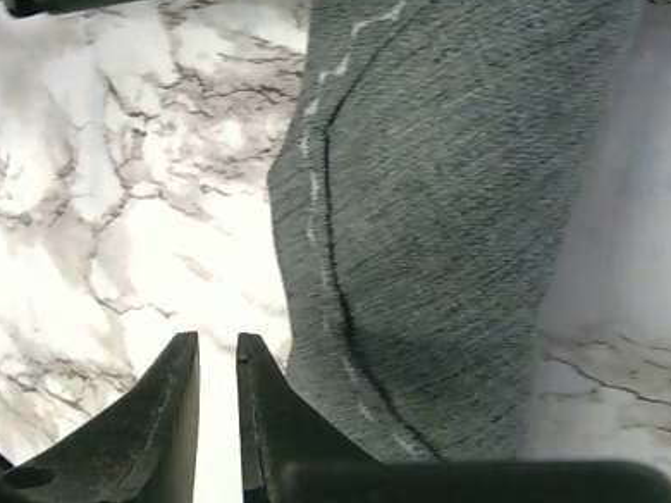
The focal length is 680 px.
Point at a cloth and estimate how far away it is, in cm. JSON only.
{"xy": [425, 176], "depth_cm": 13.2}
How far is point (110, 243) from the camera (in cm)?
28.4
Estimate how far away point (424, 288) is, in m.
0.140
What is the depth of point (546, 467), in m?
0.034
